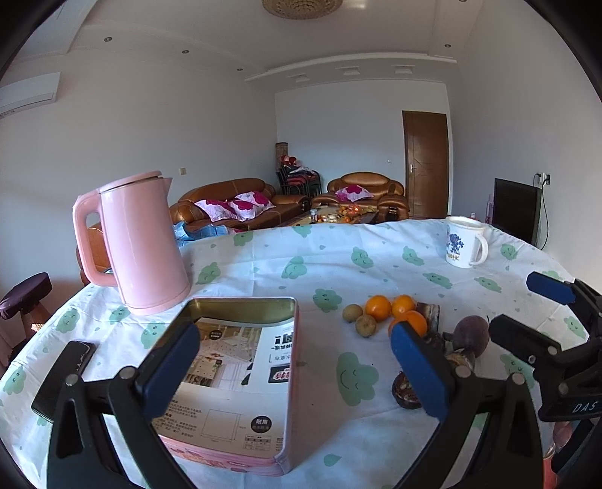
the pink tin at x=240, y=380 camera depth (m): 0.21
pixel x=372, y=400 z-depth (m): 0.18
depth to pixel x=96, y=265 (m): 1.17
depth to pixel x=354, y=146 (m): 3.91
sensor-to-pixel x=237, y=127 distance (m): 3.34
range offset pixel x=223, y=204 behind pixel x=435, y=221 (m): 2.03
